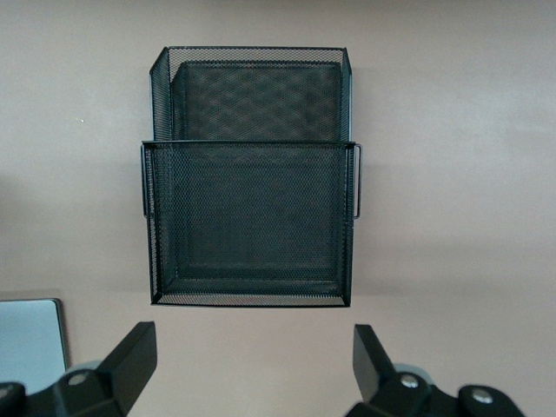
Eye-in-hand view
### At what distance from the camera does the spot at pixel (409,69) appear? (in m) Digits only.
0.518

### From the camera's point of view, which is nearer: the spot at pixel (175,117) or the spot at pixel (163,230)?
spot at pixel (163,230)

### The spot at pixel (407,89) is how far from the camera? (in m) Digits only.
0.523

### What is the true 3D distance from the spot at pixel (409,69) to the spot at pixel (175,117)? (in m) Digits only.
0.368

### What is the distance between the camera and the spot at pixel (96,110)? (in m) Digits only.
0.531

### Can you tell how far the spot at pixel (423,201) is from the camera? (in m) Digits only.
0.546

### What distance is the spot at pixel (499,180) from the camera at? (in m) Digits only.
0.540

